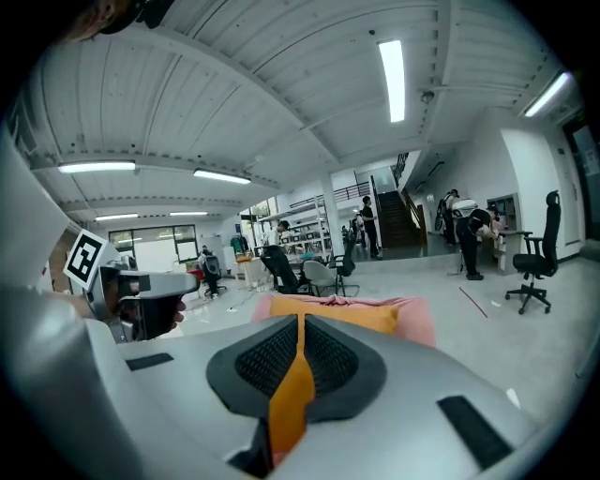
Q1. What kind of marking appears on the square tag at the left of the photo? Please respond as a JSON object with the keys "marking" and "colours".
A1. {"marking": "blocky fiducial marker pattern", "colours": ["black", "white"]}

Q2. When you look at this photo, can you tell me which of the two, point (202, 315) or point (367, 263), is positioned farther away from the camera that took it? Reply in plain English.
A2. Comparing point (367, 263) and point (202, 315), the more distant object is point (367, 263).

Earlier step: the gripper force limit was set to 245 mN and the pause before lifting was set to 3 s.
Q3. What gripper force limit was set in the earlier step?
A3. 245 mN

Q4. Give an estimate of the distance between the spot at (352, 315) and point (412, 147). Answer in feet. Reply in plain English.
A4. Measured point to point, the spot at (352, 315) and point (412, 147) are 11.8 feet apart.

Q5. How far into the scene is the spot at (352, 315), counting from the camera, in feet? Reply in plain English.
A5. The range from the camera to the spot at (352, 315) is 1.1 feet.

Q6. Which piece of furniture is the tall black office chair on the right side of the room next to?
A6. The tall black office chair is next to a desk.

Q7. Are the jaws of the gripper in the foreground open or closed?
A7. The gripper's jaws appear closed, with their tips brought together.

